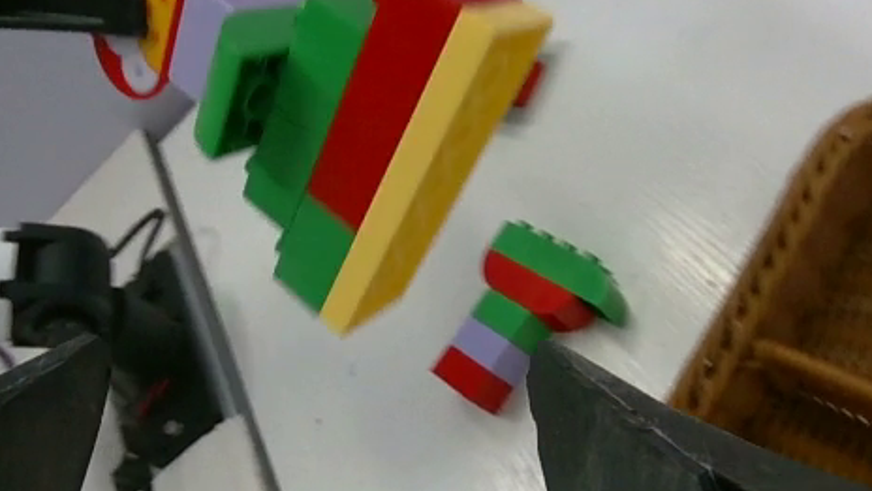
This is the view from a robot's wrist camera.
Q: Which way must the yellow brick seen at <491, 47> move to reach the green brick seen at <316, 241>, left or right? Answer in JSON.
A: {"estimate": "left"}
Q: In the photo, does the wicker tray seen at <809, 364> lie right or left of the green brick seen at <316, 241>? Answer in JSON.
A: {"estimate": "right"}
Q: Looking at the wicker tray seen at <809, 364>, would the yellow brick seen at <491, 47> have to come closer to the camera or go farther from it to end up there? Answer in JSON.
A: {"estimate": "farther"}
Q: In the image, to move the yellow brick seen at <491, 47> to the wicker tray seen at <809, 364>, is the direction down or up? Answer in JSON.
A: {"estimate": "down"}
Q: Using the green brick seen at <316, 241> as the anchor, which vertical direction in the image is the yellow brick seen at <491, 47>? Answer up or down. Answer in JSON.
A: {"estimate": "up"}
